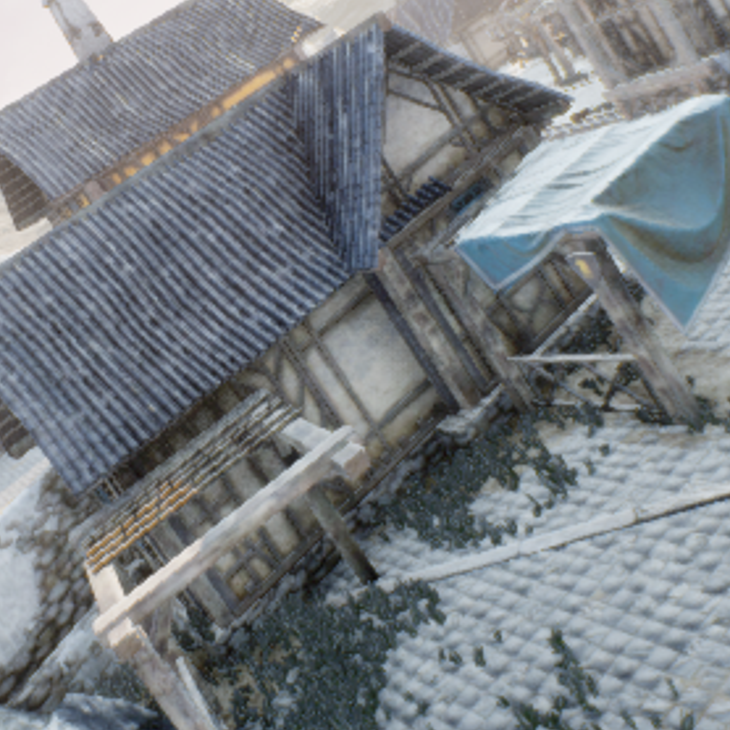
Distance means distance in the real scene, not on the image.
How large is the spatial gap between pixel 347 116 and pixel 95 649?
9.39 meters

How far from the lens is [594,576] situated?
10.5m

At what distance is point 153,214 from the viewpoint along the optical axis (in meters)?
13.3

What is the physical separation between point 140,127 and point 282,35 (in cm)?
562

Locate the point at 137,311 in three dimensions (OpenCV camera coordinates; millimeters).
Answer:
(-3509, -839, 12418)

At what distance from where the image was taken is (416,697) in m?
10.2

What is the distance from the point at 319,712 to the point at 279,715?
62 cm

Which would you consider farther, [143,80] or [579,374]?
[143,80]

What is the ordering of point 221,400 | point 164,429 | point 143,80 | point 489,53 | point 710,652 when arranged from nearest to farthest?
point 710,652 < point 164,429 < point 221,400 < point 143,80 < point 489,53

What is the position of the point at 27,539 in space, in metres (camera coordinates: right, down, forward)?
(-5.69, 2.90, 13.68)

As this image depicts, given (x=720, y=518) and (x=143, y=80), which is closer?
(x=720, y=518)

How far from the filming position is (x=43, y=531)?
13.9 m

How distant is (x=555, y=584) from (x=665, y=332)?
17.2ft

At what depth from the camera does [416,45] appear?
43.3 feet

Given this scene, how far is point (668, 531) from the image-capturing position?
10.5m

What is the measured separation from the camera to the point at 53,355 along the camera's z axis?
1175cm

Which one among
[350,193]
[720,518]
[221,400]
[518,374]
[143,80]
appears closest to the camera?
[720,518]

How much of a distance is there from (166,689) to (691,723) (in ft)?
15.0

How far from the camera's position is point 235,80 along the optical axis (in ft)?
74.7

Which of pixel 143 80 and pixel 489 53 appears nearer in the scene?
pixel 143 80

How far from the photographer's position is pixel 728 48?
22145 millimetres

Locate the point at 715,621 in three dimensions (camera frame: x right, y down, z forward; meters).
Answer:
(3.11, 2.29, 9.23)

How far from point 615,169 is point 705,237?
4.36 feet
